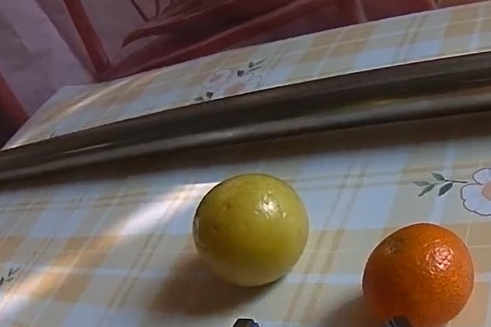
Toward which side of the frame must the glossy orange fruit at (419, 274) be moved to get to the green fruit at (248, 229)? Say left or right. left
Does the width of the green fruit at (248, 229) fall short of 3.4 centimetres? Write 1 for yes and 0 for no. 0
